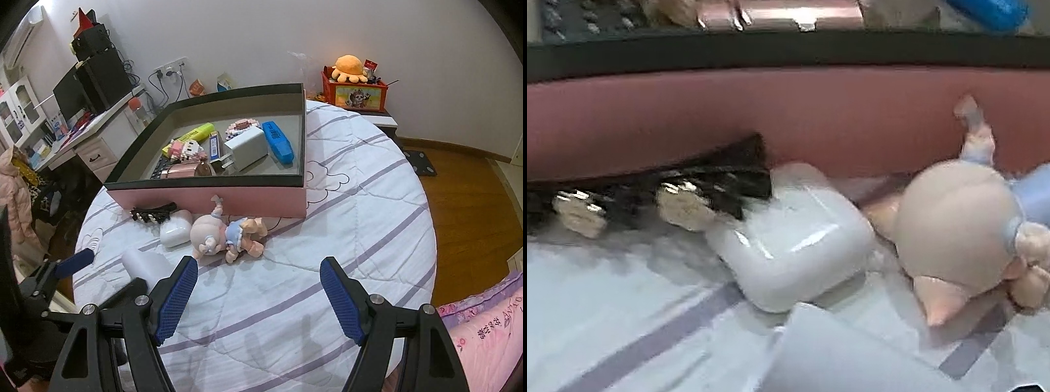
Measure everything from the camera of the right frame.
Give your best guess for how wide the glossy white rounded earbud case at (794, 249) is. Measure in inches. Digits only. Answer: 1.6
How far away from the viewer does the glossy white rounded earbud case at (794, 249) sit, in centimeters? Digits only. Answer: 16.5
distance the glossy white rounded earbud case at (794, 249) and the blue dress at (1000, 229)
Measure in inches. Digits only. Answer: 2.3
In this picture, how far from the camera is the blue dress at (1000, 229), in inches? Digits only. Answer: 6.1
